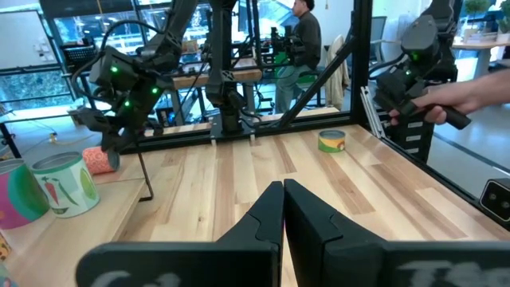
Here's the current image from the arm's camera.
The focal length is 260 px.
From the viewpoint of this photo, the can seen at (x=60, y=171) is 35.6 cm away.
Physically, the can seen at (x=60, y=171) is about 9.8 cm in length.
